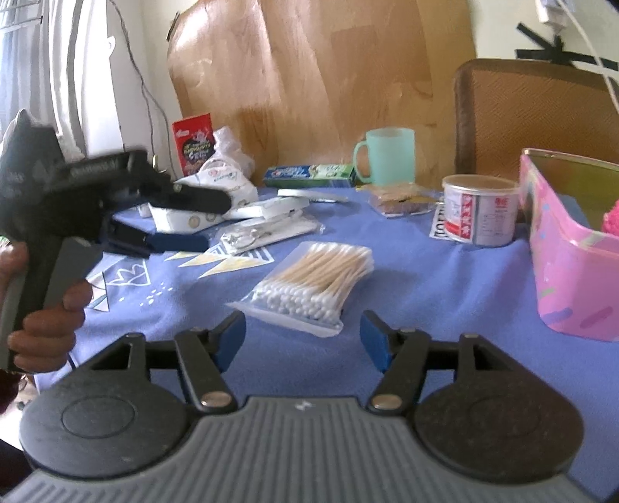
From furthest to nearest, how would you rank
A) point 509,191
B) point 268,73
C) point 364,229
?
1. point 268,73
2. point 364,229
3. point 509,191

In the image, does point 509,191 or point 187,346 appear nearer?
point 187,346

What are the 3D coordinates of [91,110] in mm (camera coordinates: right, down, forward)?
(-779, -510, 753)

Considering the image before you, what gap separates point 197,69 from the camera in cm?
62.1

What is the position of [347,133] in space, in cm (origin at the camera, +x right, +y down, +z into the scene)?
(9.0, -22.8, 53.6)

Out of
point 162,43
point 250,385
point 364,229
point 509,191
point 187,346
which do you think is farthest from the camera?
point 162,43

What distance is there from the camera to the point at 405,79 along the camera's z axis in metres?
0.424

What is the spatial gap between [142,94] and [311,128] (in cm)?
59.7

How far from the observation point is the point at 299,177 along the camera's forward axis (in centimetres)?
54.9

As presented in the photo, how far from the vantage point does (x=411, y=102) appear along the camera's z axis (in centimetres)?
44.2

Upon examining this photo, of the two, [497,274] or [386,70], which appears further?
[386,70]

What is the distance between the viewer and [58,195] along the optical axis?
0.389ft

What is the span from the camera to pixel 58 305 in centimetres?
13.9

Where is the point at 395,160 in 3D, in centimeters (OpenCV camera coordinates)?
(14.4, -13.5, 41.4)

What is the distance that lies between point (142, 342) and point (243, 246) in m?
0.231

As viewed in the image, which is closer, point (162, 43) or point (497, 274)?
point (497, 274)

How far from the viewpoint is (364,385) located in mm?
133

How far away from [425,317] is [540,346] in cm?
8.1

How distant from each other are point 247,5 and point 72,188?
2.086 feet

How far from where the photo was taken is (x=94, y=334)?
0.203m

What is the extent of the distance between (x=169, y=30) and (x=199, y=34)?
6.05 inches

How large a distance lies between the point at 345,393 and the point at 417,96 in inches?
19.31

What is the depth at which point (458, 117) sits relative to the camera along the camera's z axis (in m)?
0.392
